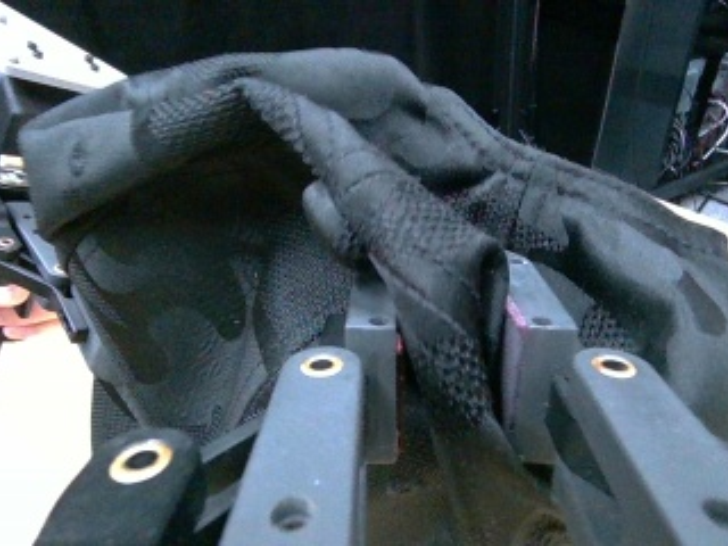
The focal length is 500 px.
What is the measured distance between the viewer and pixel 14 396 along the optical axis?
387 mm

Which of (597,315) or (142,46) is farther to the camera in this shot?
(142,46)

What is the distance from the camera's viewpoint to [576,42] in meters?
1.315

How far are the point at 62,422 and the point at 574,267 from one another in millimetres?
365

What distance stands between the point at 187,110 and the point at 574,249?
10.8cm

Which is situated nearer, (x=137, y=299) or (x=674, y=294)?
(x=674, y=294)

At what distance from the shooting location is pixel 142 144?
11.8 centimetres

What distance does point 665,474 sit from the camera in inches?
2.04

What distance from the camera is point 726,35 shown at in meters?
1.357

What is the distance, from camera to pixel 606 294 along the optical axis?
0.127m

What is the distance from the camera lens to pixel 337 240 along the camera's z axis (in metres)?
0.098

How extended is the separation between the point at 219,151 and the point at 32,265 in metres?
0.137

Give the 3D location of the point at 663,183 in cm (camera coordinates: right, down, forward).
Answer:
(94.9, -28.5, 149.4)

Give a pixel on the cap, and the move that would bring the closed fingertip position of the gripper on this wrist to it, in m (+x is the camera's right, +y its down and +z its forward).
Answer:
(258,171), offset (-0.046, -0.035, 0.030)

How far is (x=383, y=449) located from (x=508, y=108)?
144.2 centimetres

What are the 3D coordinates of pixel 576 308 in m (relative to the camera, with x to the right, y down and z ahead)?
(0.056, 0.009, 0.126)

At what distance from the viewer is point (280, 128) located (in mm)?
108

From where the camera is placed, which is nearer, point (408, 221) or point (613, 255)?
point (408, 221)
